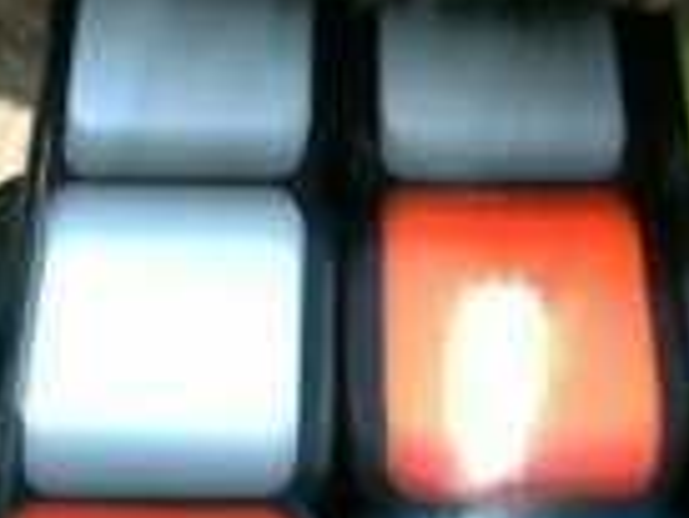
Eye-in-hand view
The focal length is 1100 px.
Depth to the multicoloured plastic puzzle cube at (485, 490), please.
~6.7 cm
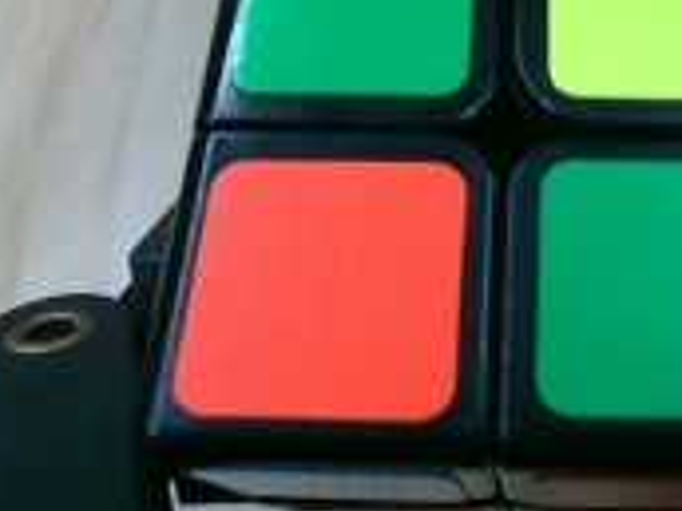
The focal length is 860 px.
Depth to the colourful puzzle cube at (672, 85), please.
~6.4 cm
